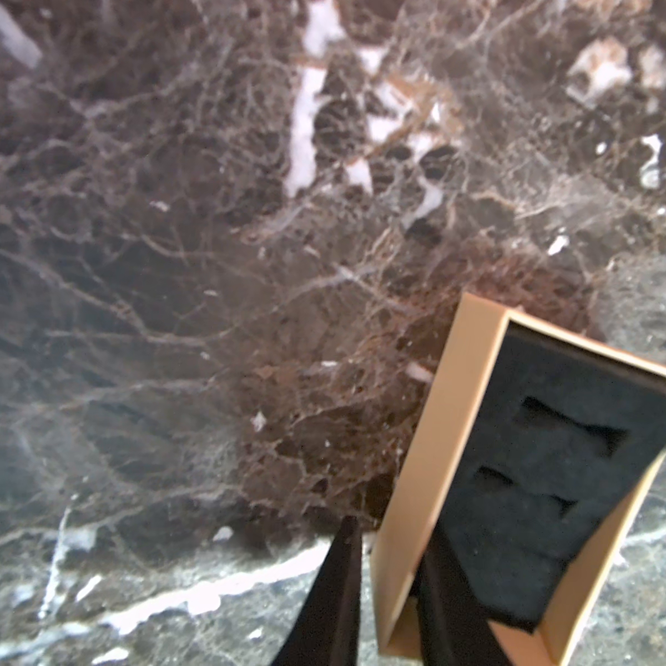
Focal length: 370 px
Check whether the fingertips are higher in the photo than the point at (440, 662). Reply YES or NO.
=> YES
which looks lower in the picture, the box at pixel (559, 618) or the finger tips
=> the box at pixel (559, 618)
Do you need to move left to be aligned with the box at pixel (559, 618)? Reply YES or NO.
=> NO
